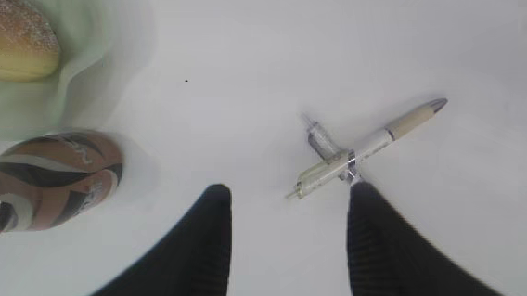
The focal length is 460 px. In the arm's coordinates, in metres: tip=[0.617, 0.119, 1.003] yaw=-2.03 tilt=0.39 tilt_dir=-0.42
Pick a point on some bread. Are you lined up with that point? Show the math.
Bread: pixel (21, 46)
Spot straight below the gripper: (289, 143)
Gap right in the picture ≈ -0.181 m
Gap up in the picture ≈ 0.067 m
Picture right, in the arm's axes = (cos(yaw), sin(yaw)) = (cos(-2.03), sin(-2.03)) = (-0.443, -0.896)
Picture up, in the arm's axes = (-sin(yaw), cos(yaw)) = (0.896, -0.443)
Move = gap right × picture right + gap up × picture up = -0.181 × (-0.443, -0.896) + 0.067 × (0.896, -0.443) = (0.140, 0.132) m
Goal = tip + move = (0.617, 0.119) + (0.140, 0.132) = (0.757, 0.251) m
Length of the move = √(0.140² + 0.132²) = 0.192 m
Lined up (within 0.02 m)? 0.192 ≥ 0.02, so no
